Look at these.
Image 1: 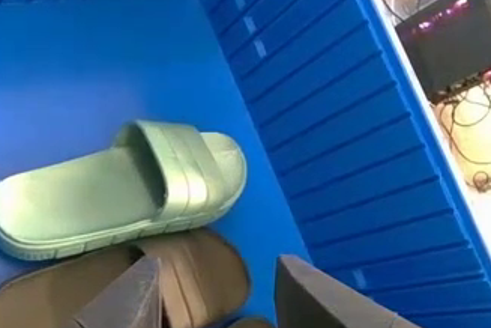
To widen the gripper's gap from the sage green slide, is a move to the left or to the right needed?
right

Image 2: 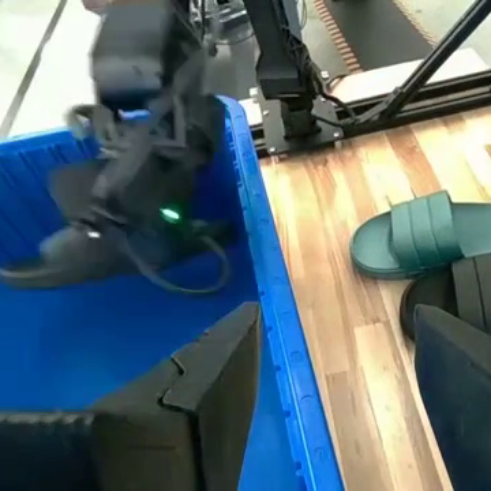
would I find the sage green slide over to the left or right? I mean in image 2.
right

